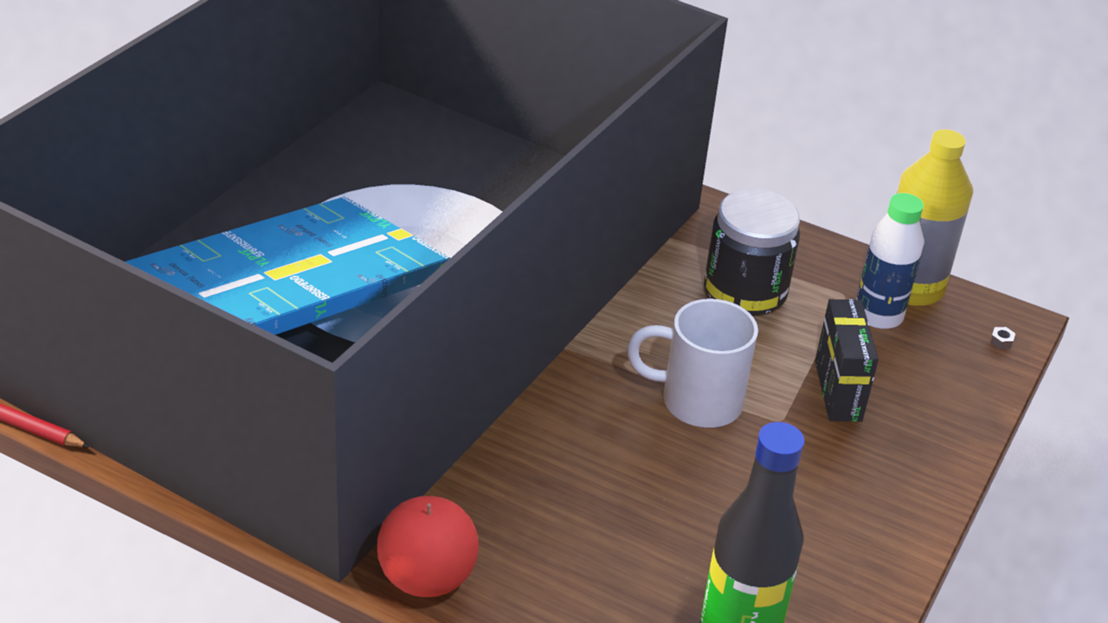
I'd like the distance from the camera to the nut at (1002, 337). about 1.56 m
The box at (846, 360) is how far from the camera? about 1.41 m
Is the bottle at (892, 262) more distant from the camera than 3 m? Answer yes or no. no
